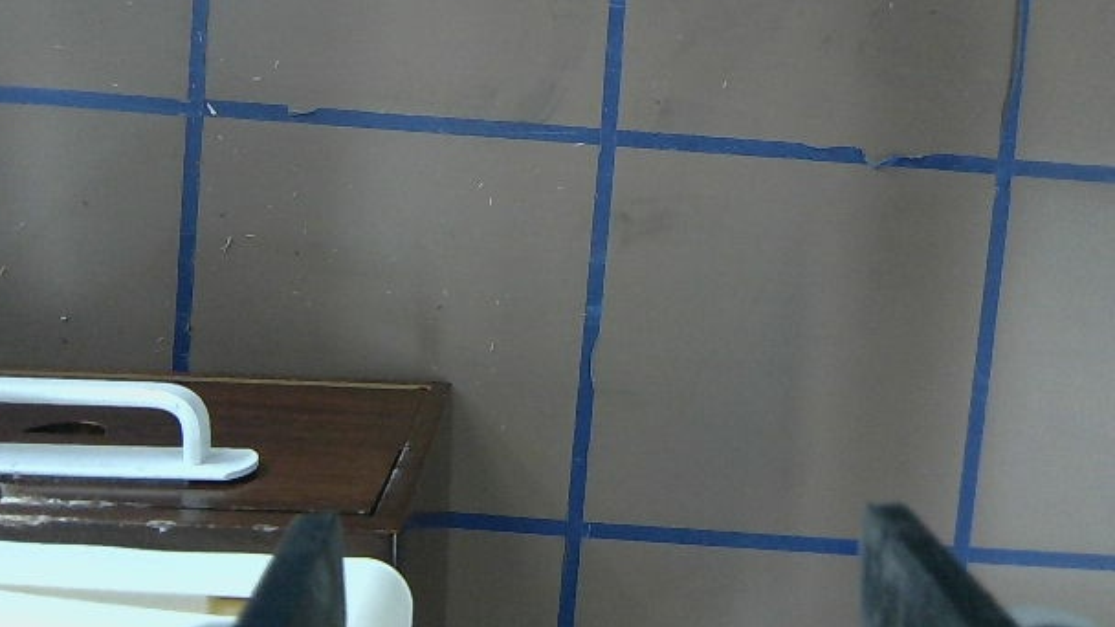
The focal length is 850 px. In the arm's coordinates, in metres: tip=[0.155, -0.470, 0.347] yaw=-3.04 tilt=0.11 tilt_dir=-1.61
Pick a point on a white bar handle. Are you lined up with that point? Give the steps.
White bar handle: at (131, 462)
Where the gripper would land: (549, 320)
Gap right in the image ≈ -0.192 m
Gap up in the image ≈ -0.045 m
Image right, in the arm's axes = (cos(yaw), sin(yaw)) = (cos(-3.04), sin(-3.04)) = (-0.995, -0.101)
Image up, in the arm's axes = (-sin(yaw), cos(yaw)) = (0.101, -0.995)
Move = gap right · image right + gap up · image up = -0.192 · (-0.995, -0.101) + (-0.045) · (0.101, -0.995) = (0.186, 0.064) m
Goal = tip + move = (0.155, -0.470) + (0.186, 0.064) = (0.341, -0.406) m
Length of the move = √(0.186² + 0.064²) = 0.197 m
Lined up (within 0.02 m)? 0.197 ≥ 0.02, so no
